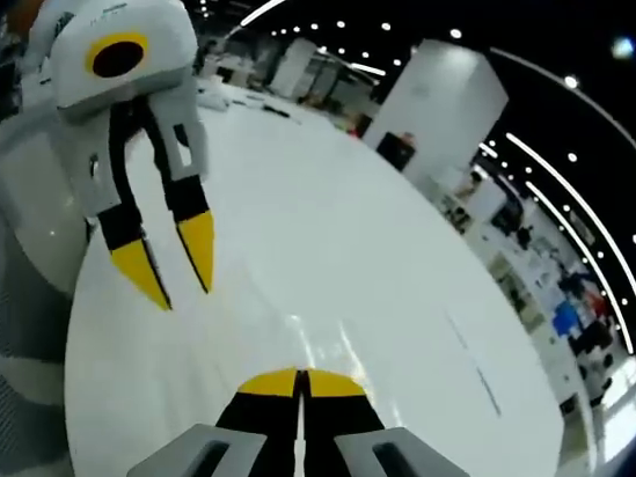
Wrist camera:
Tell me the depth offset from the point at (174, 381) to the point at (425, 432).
~0.055 m
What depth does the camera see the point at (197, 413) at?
~0.169 m
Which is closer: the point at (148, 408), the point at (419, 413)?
the point at (148, 408)
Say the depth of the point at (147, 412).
~0.142 m
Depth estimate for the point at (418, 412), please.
~0.265 m
